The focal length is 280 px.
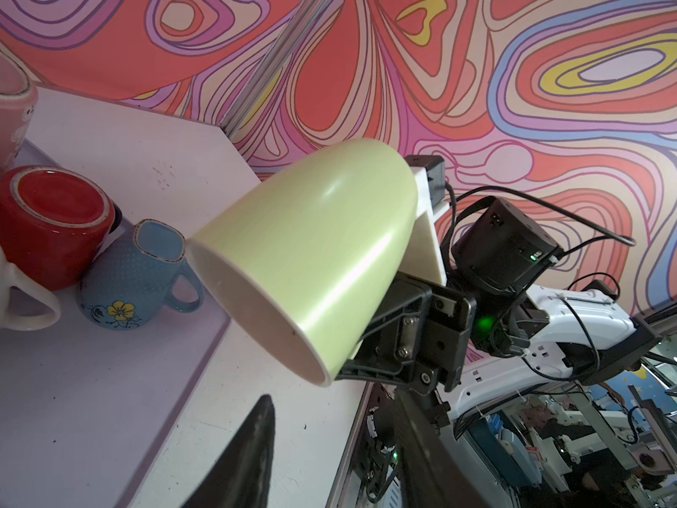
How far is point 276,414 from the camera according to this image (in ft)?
1.32

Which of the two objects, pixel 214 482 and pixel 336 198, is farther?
pixel 336 198

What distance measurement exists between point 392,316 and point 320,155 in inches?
3.95

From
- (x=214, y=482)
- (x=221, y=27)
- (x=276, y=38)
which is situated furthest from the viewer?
(x=276, y=38)

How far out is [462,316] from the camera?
18.9cm

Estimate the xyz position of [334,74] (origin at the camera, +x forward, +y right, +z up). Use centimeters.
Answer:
(72.1, -1.2, 43.1)

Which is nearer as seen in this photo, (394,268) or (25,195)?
(394,268)

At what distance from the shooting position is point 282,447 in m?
0.38

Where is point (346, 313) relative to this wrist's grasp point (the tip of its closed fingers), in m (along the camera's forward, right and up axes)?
(0.018, 0.005, 0.028)

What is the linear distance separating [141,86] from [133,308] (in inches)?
19.67

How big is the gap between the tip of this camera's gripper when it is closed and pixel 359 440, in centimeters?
46.8

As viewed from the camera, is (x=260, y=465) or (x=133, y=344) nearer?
(x=260, y=465)

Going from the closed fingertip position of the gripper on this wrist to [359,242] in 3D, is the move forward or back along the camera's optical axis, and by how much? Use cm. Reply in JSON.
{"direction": "forward", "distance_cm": 2.3}

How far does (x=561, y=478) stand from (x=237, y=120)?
5.206ft

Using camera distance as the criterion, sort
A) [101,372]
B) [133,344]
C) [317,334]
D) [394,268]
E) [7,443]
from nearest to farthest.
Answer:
[317,334] → [394,268] → [7,443] → [101,372] → [133,344]

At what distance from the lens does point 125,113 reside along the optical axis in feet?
1.72

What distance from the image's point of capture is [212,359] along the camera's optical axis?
37.7cm

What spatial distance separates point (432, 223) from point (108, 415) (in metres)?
0.33

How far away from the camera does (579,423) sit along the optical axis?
110.8 cm

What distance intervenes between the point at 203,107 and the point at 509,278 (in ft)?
2.58

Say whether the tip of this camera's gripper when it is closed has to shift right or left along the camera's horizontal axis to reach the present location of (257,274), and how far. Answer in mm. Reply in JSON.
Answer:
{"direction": "left", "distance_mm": 25}

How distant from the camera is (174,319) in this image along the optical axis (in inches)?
14.41

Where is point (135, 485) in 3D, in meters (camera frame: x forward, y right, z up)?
(0.250, -0.180, -0.190)

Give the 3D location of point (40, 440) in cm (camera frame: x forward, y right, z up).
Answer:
(22.7, -24.0, -13.9)

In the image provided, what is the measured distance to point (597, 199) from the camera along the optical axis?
1.990 feet

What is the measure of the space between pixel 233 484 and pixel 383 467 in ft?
1.67

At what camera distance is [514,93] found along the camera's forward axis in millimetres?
610
